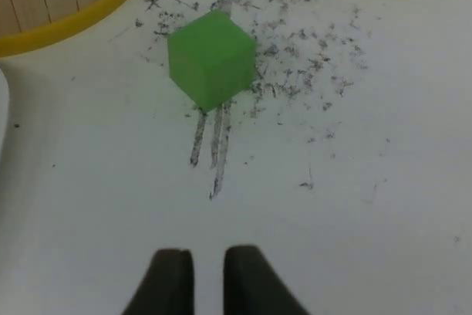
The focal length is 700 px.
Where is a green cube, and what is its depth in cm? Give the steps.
Location: (212, 49)
Endpoints: (174, 82), (250, 36)
Size in pixels = √((250 − 174)² + (82 − 36)²) = 89 px
True size ≈ 5.0 cm
Depth = focal length × true size ÷ size in pixels = 700 × 5.0 ÷ 89 = 39.3 cm
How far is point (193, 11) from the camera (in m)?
0.431
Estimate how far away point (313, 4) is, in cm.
43.1
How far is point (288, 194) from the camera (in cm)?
34.7
